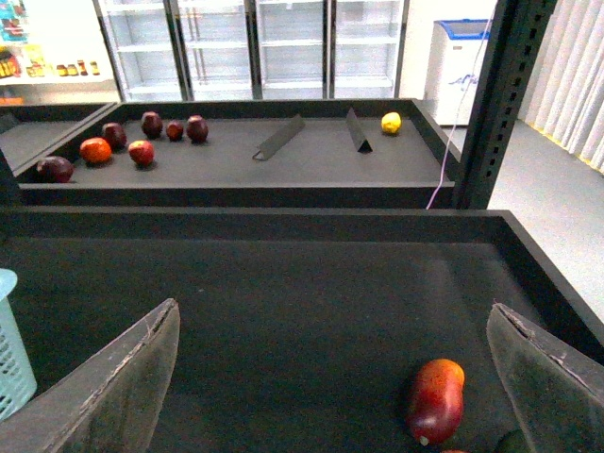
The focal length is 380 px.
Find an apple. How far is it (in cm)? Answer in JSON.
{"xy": [142, 151], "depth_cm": 113.6}
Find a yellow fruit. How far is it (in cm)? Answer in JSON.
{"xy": [391, 122], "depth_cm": 132.3}
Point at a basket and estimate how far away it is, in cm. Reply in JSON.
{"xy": [17, 381], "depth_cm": 47.4}
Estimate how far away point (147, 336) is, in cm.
8.2
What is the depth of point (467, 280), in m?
0.72
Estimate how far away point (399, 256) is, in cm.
78.2
